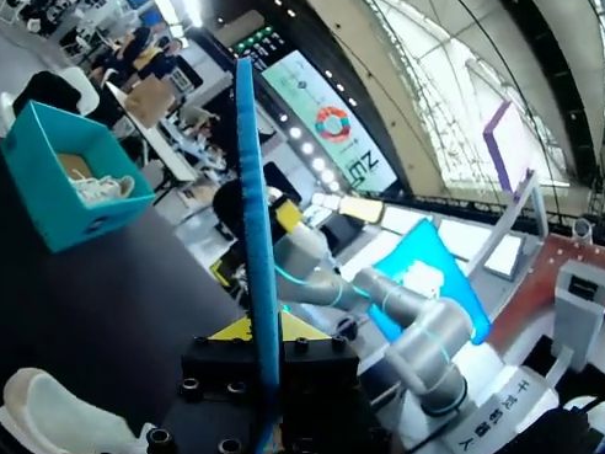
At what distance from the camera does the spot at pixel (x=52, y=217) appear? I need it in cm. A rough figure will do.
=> The spot at pixel (x=52, y=217) sits about 30 cm away.
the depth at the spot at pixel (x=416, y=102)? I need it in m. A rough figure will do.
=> Depth: 5.18 m.
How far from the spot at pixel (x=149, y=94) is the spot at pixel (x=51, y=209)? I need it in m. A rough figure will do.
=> My estimate is 1.88 m.
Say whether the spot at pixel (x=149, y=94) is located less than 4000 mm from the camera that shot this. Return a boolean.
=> True
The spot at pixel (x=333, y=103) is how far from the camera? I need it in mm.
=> Somewhere near 6289 mm.
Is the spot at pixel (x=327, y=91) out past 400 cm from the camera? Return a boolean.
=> True
